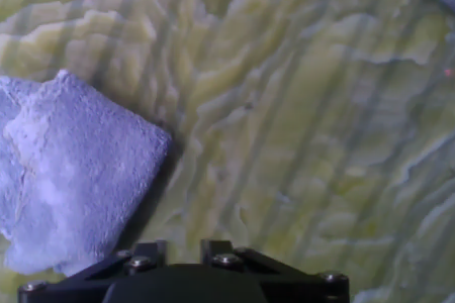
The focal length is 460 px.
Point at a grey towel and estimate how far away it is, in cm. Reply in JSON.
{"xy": [49, 173], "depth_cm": 38.9}
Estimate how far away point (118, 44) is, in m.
0.41
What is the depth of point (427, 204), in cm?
42.9
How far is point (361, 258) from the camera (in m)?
0.44
